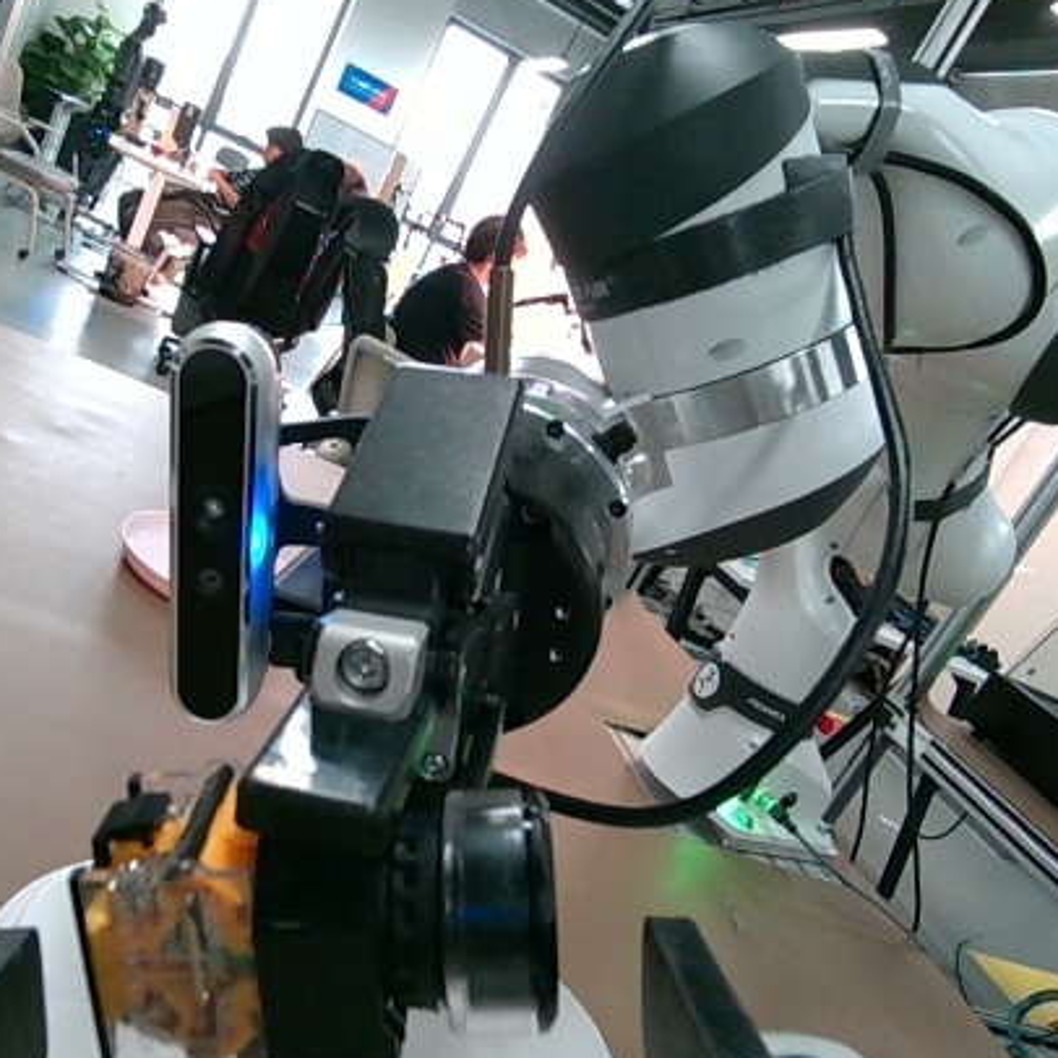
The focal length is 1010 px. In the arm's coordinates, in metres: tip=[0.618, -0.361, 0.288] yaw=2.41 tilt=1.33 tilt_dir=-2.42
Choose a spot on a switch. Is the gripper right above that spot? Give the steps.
Switch: at (175, 952)
Where the gripper would land: (285, 1056)
Gap right in the picture: about -0.024 m
Gap up in the picture: about 0.008 m
Picture right, in the arm's axes = (cos(yaw), sin(yaw)) = (cos(2.41), sin(2.41)) = (-0.744, 0.668)
Picture up, in the arm's axes = (-sin(yaw), cos(yaw)) = (-0.668, -0.744)
Move = gap right * picture right + gap up * picture up = -0.024 * (-0.744, 0.668) + 0.008 * (-0.668, -0.744) = (0.013, -0.022) m
Target = tip + move = (0.618, -0.361) + (0.013, -0.022) = (0.631, -0.383) m
Length of the move = sqrt(0.013^2 + (-0.022)^2) = 0.026 m
Lined up (within 0.02 m)? 0.026 >= 0.02, so no
